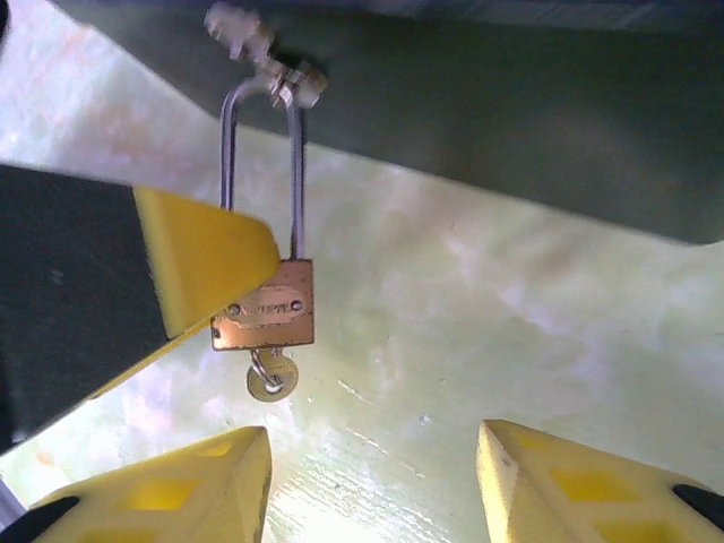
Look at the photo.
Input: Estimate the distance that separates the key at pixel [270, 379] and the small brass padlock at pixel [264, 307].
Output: 0.024 m
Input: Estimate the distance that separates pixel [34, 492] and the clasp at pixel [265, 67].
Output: 0.241 m
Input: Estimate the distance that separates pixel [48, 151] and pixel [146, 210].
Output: 0.302 m
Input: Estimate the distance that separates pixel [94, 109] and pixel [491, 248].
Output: 0.298 m
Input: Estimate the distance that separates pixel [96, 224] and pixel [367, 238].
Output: 0.097 m
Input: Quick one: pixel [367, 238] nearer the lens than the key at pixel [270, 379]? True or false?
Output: False
